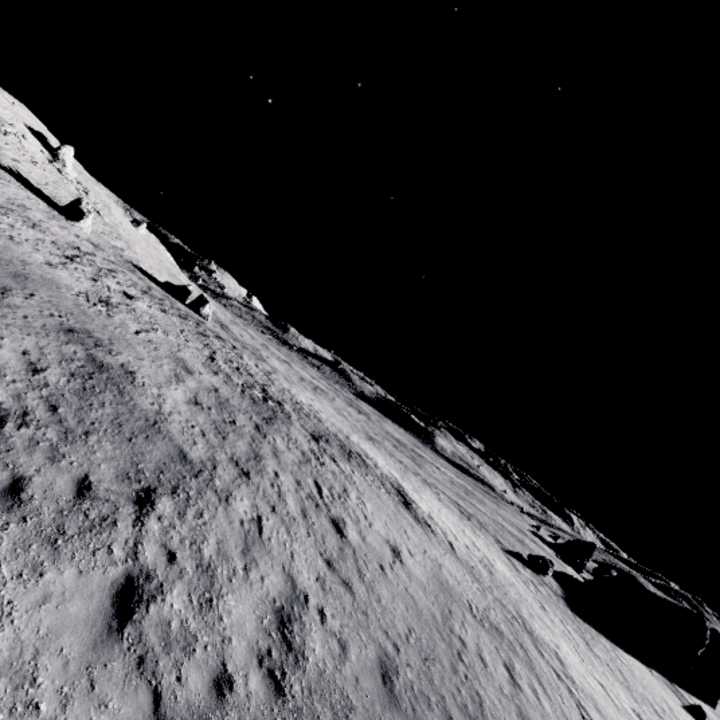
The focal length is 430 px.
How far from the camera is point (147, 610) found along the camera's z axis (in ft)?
21.3

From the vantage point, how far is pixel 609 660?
91.4 feet

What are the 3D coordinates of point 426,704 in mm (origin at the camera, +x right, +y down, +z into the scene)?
(1404, 7395, 9247)

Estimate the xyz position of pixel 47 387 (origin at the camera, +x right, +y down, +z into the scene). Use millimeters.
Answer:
(-6974, 625, 9285)

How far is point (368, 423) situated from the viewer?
75.0 meters

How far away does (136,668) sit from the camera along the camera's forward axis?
570cm

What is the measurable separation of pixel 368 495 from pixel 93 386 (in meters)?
12.5

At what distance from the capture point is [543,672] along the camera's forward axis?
16.1 meters

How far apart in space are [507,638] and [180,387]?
1513 cm

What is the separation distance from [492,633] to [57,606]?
1479cm

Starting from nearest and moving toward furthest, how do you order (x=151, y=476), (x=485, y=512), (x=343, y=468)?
(x=151, y=476)
(x=343, y=468)
(x=485, y=512)

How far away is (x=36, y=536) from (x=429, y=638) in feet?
32.8

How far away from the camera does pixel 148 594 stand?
6.72 m

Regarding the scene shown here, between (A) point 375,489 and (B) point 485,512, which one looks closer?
(A) point 375,489

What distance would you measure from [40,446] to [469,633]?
1353 centimetres

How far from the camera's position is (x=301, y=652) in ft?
26.3

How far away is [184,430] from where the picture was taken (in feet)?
39.3

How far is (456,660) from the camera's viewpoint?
1182 centimetres

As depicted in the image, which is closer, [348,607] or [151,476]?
[151,476]

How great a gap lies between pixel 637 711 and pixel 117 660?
28.4 metres

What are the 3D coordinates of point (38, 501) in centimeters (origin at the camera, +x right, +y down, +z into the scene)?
(-519, 229, 670)

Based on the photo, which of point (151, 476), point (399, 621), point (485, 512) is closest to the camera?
point (151, 476)

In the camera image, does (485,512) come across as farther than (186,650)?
Yes
